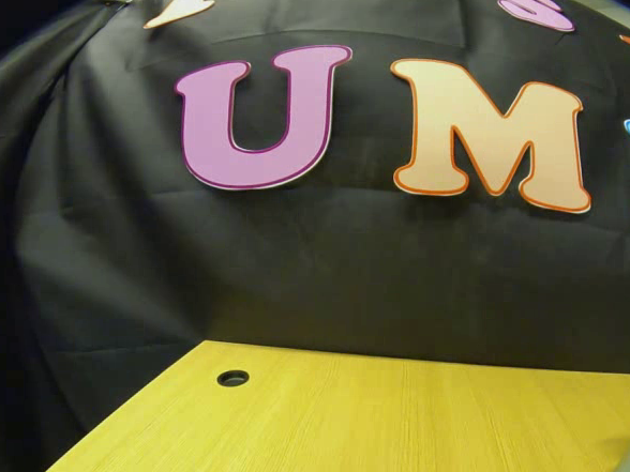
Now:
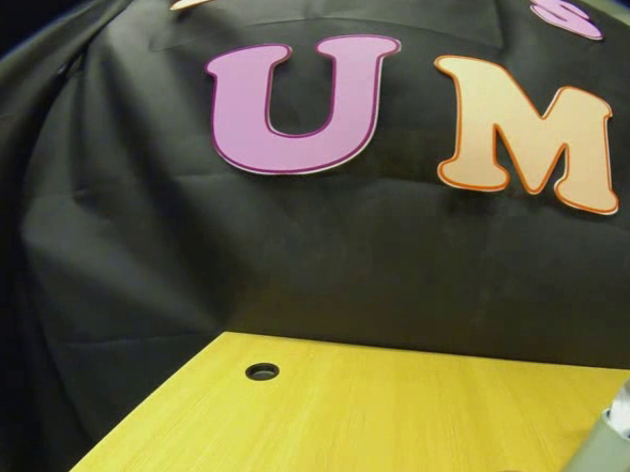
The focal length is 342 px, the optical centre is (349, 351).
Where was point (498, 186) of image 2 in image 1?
[458, 190]
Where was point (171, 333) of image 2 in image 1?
[155, 342]
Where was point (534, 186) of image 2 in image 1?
[496, 188]
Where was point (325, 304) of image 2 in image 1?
[295, 312]
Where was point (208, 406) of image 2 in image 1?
[180, 410]
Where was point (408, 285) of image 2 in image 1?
[373, 292]
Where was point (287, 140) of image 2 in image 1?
[249, 156]
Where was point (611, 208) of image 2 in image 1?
[582, 206]
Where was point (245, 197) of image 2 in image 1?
[216, 212]
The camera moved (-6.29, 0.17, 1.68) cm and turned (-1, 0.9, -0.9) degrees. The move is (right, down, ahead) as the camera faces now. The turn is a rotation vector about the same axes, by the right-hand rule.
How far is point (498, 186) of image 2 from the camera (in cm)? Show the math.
In image 1: (458, 190)
Lens distortion: too large to triangulate
Estimated depth ≈ 43.2 cm
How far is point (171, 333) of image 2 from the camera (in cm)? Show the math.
In image 1: (155, 342)
Lens distortion: too large to triangulate
Estimated depth ≈ 57.3 cm
